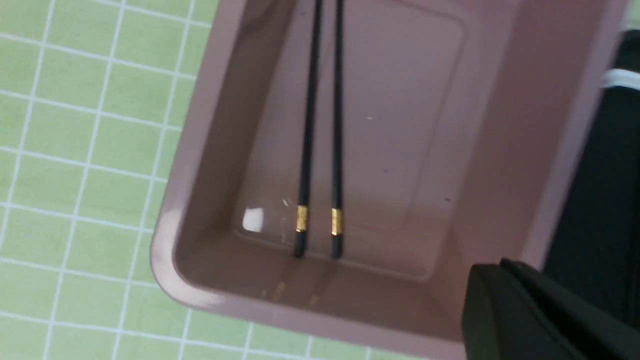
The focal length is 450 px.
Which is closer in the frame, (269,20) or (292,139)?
(269,20)

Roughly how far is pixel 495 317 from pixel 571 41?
264 mm

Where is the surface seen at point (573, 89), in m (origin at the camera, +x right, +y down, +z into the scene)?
(0.153, -0.059, 0.277)

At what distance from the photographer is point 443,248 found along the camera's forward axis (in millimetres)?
359

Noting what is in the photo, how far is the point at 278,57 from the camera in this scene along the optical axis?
33.4 cm

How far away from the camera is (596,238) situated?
0.367 metres

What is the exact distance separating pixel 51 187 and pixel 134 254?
0.077m

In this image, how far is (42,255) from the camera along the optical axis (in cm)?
33.4

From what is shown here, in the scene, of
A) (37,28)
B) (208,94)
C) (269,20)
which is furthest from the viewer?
(37,28)

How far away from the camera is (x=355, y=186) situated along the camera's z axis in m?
0.353

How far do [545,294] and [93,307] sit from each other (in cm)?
33.3

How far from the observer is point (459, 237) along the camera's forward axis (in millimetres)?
347

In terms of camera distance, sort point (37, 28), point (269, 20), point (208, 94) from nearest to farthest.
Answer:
point (208, 94) < point (269, 20) < point (37, 28)

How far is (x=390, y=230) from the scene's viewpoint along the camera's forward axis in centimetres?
35.8

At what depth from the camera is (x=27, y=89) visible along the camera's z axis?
329 millimetres

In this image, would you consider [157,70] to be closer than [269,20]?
No

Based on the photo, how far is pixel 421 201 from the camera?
35.8 cm

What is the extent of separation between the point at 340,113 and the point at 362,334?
0.538ft

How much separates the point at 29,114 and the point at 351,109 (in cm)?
23.6

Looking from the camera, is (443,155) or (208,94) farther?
(443,155)

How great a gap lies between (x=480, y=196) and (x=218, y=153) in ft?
0.635

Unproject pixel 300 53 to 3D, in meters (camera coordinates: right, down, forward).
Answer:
(-0.016, -0.100, 0.341)

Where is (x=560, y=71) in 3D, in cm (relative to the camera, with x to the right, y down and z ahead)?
(15.3, -7.4, 29.3)
